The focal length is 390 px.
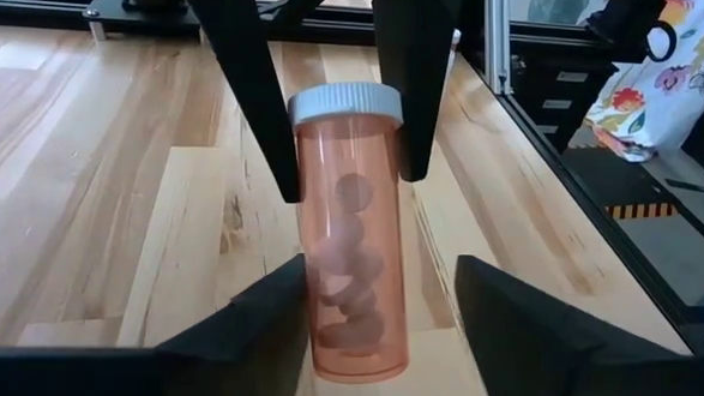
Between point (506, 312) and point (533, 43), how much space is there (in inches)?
20.79

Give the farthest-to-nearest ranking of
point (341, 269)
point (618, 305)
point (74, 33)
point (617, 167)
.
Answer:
point (617, 167)
point (74, 33)
point (618, 305)
point (341, 269)

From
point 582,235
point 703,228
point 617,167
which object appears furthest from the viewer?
point 617,167

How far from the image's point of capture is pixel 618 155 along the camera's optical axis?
1998 mm

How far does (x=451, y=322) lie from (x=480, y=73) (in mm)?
337

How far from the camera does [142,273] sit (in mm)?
217

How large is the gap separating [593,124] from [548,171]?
2.229 metres

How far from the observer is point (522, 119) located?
0.394 metres

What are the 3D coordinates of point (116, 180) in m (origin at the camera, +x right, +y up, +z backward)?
(-0.161, 0.012, -0.266)

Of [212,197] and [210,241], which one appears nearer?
[210,241]

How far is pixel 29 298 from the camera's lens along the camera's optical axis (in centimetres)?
19.9

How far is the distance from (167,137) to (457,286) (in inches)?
10.89

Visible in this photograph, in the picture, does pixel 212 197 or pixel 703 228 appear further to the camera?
pixel 703 228

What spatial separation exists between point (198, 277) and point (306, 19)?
0.359 metres

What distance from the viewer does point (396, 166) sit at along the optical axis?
98mm

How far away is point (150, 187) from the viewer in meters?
0.266

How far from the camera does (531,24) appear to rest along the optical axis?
0.549m

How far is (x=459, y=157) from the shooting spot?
0.333m

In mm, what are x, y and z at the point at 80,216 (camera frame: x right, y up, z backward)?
(-168, -12, -241)

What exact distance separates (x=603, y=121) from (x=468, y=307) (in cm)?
252.2

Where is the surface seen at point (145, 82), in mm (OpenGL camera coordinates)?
(-191, 107, -361)

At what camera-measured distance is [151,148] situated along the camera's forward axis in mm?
295

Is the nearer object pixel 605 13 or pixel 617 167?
pixel 605 13
